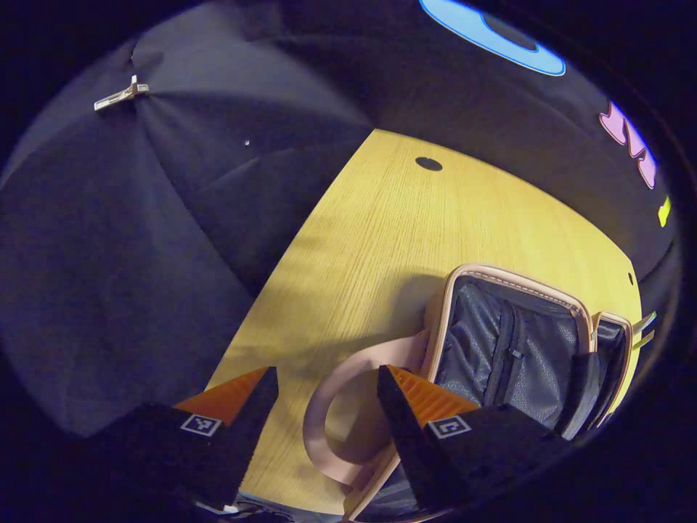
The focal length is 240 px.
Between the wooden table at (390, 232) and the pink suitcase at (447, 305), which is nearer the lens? pink suitcase
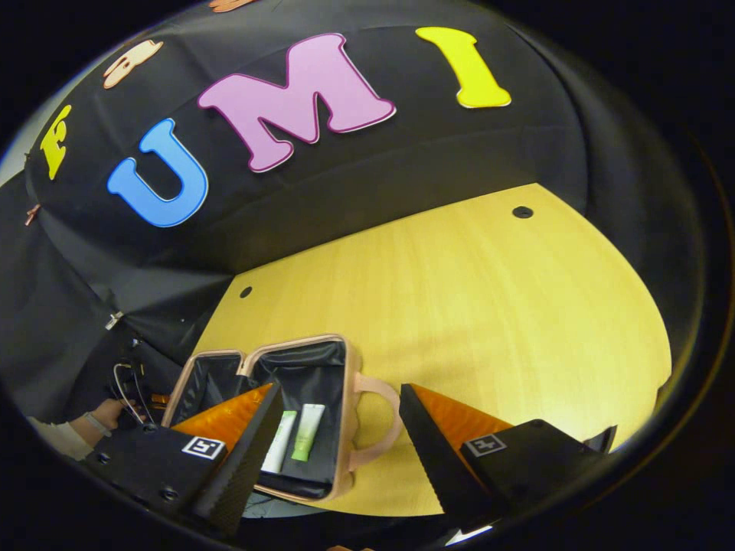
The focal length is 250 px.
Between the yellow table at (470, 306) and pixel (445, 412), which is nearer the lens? pixel (445, 412)
